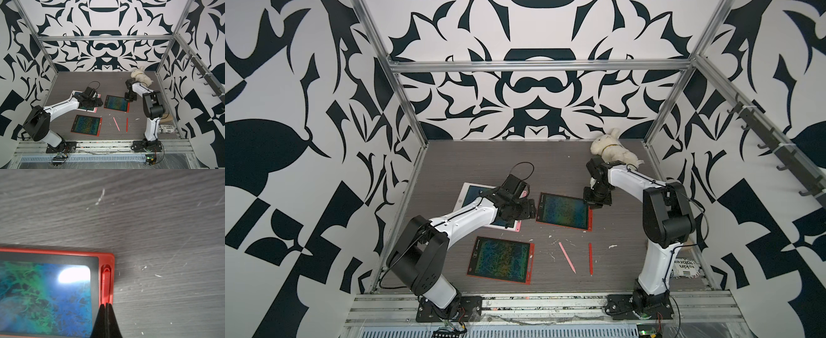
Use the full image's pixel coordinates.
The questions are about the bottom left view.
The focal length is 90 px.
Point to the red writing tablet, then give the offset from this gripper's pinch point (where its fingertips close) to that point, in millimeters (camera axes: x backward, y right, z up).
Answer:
(106,256), offset (6, -2, 48)

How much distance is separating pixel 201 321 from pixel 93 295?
0.474 ft

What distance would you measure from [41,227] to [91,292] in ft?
0.254

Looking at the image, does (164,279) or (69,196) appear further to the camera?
(164,279)

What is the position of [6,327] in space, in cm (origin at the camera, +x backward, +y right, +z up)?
(-13.5, -16.1, -10.5)

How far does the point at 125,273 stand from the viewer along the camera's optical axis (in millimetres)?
99

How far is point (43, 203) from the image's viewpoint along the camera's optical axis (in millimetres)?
73

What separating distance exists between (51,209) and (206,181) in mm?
116

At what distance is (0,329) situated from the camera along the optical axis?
5.40 inches

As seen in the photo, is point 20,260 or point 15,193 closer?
point 15,193

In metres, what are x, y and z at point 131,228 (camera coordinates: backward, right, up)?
(-0.081, 0.016, 0.020)

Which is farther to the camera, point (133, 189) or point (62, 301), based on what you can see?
point (62, 301)

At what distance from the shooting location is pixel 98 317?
7.4cm

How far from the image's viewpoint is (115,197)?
0.072 meters

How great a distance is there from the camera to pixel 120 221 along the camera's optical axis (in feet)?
0.259

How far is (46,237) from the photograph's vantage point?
8.4 centimetres

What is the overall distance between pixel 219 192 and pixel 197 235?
3.0 cm

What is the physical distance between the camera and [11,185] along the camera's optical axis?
0.223ft

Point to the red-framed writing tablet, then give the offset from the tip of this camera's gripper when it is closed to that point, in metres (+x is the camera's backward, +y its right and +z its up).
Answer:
[35,256], offset (0.006, -0.072, 0.048)
